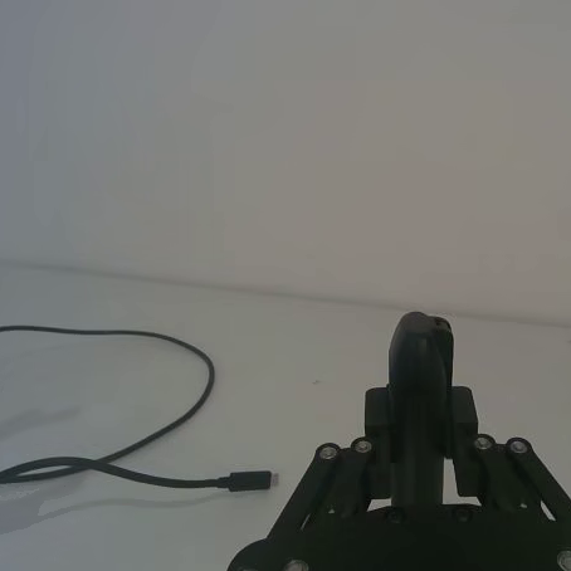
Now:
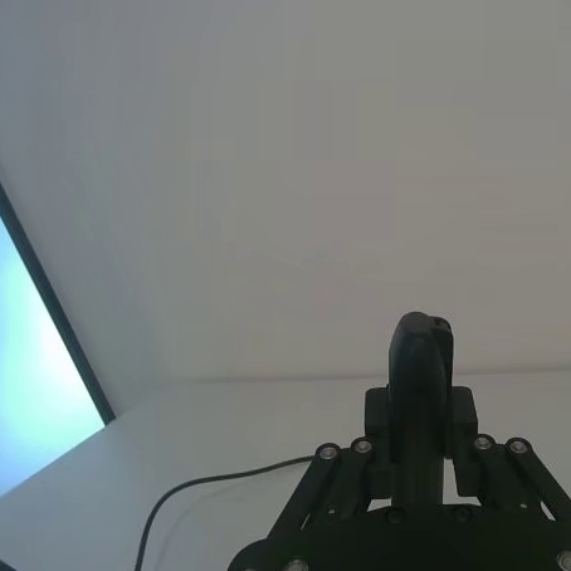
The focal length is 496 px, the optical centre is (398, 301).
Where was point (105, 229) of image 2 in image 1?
out of view
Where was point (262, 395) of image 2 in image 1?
[94, 277]
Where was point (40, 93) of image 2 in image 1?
out of view
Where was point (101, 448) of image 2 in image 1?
out of view
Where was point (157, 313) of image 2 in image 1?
out of view
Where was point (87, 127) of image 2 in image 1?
out of view
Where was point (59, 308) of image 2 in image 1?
out of view
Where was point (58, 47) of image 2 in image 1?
out of view
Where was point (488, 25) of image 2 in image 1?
out of view
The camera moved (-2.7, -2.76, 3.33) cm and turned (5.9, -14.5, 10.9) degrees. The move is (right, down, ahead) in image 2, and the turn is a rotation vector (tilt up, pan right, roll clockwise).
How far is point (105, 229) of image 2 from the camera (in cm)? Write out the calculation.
In image 1: out of view, so can't triangulate
Estimated depth ≈ 62.3 cm
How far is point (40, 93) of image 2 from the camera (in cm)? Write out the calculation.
In image 1: out of view, so can't triangulate
Estimated depth ≈ 56.2 cm
